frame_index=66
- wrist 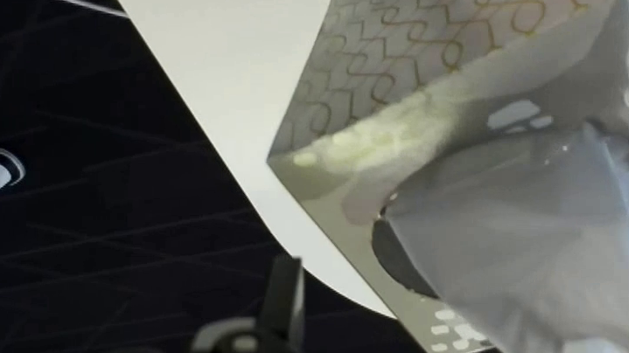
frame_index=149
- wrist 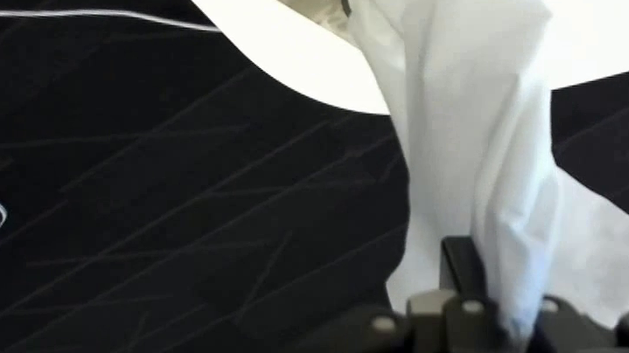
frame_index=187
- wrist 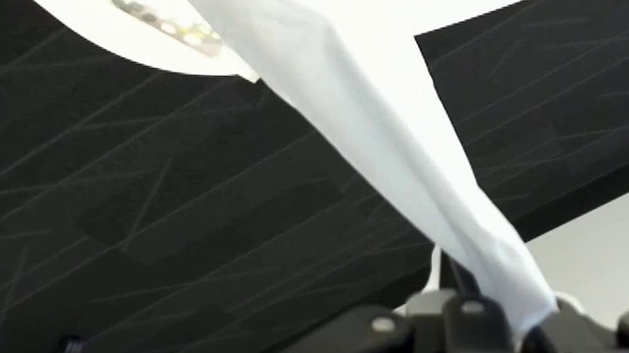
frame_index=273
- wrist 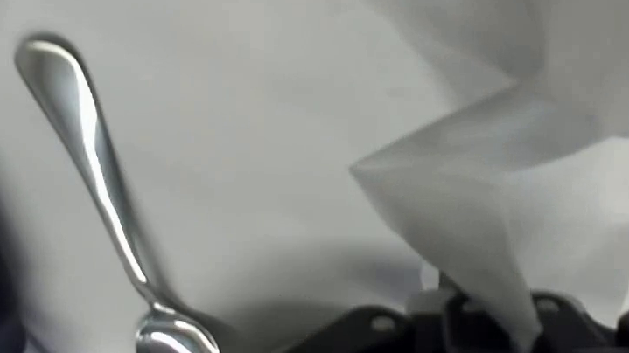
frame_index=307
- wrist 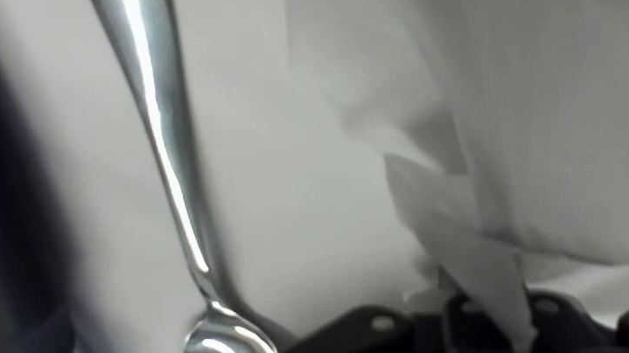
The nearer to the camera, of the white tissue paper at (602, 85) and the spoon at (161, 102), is the white tissue paper.
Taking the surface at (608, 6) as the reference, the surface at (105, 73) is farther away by 3.1 centimetres.
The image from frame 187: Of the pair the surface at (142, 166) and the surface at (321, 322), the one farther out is the surface at (321, 322).
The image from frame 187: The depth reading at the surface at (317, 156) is 176.6 centimetres.
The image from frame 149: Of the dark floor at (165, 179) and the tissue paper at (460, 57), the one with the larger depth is the dark floor.
